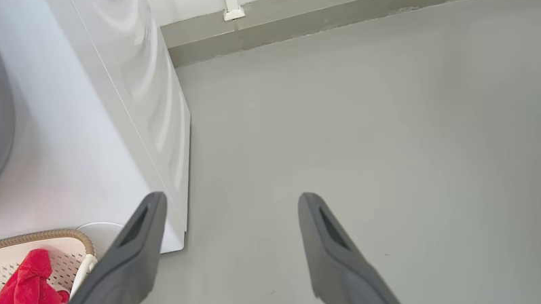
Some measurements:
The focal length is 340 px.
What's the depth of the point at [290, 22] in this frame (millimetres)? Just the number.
1205
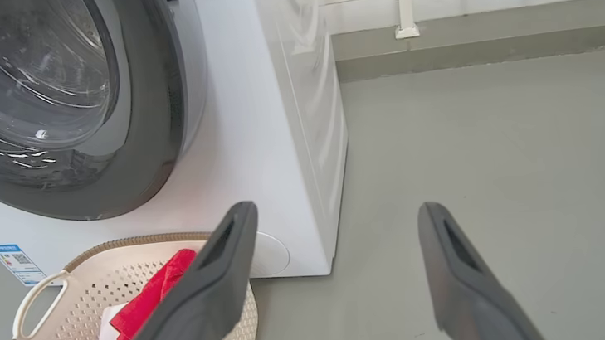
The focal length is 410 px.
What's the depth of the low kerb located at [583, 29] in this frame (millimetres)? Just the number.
1149
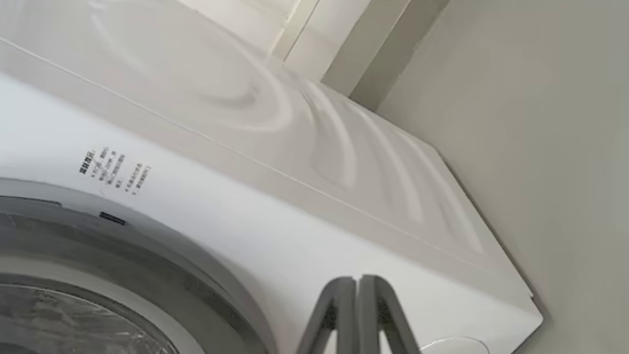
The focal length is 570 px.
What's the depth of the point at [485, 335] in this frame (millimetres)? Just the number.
617
